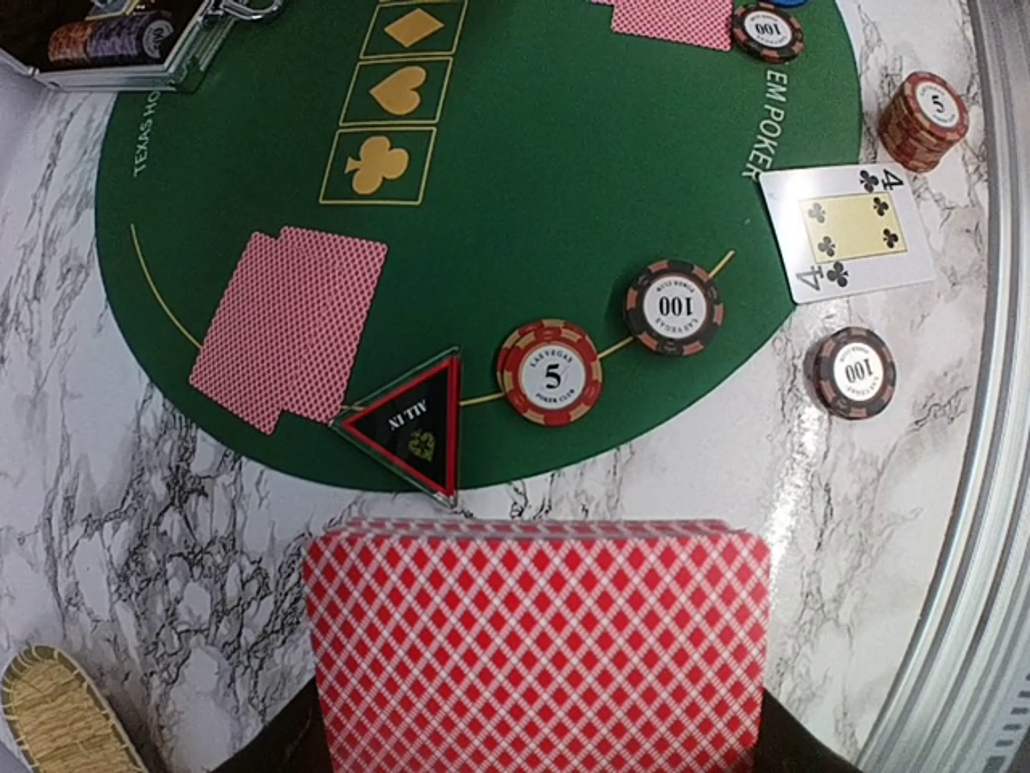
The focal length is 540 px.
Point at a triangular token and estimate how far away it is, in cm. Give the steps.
Position in the image: (403, 425)
Edges: (391, 467), (460, 364)
Apparent size = sqrt((460 - 391)^2 + (467 - 364)^2) = 124 px
True size: about 5.4 cm
Distance from the camera = focal length * true size / apparent size = 540 * 5.4 / 124 = 23.5 cm
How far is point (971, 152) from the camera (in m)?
0.209
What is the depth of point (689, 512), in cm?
22.1
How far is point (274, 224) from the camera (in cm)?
25.1
